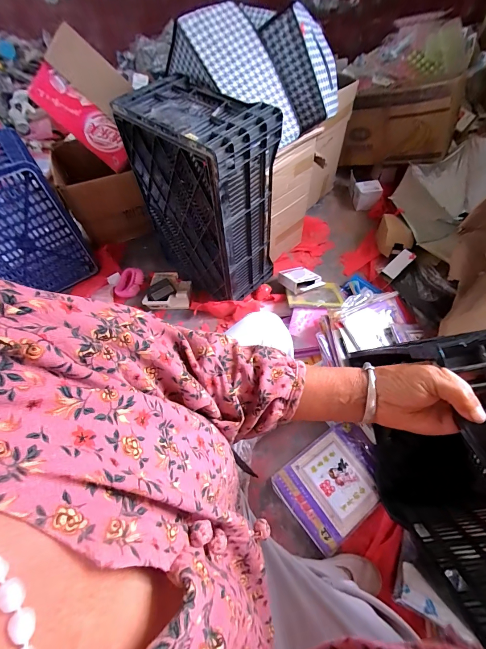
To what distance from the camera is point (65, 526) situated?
5.20 inches

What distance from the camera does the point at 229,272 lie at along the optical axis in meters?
0.964

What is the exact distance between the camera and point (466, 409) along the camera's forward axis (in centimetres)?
24.9

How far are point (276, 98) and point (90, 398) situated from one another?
1.116m

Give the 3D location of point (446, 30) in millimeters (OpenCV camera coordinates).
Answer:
(1263, -1828, 1864)

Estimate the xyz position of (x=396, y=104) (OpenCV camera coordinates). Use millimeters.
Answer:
(693, -992, 1352)

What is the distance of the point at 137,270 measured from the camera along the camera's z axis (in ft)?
3.879

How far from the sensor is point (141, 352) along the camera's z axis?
0.726 ft

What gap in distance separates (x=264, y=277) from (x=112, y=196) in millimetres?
658

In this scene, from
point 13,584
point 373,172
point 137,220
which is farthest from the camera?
point 373,172

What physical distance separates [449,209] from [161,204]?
1267 millimetres

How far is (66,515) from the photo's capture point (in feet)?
0.438

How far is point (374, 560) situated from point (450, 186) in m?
1.505

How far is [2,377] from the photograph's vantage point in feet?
0.477

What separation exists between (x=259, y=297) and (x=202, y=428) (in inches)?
34.44

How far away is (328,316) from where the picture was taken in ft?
2.998

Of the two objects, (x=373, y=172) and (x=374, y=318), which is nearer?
(x=374, y=318)

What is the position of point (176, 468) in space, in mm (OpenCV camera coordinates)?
(-47, 100, 209)

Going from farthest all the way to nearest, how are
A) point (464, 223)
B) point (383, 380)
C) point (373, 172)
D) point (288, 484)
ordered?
1. point (373, 172)
2. point (464, 223)
3. point (288, 484)
4. point (383, 380)

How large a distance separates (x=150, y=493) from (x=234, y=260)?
835mm

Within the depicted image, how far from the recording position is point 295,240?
1.272 m

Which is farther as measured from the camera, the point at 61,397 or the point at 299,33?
the point at 299,33

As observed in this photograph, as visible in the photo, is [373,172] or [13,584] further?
[373,172]
